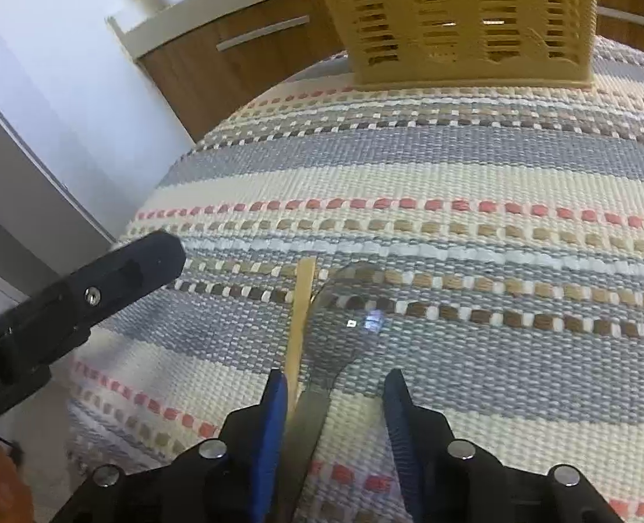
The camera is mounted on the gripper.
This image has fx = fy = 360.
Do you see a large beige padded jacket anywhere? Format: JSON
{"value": false}
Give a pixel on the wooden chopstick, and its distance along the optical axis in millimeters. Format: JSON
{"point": [301, 308], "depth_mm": 155}
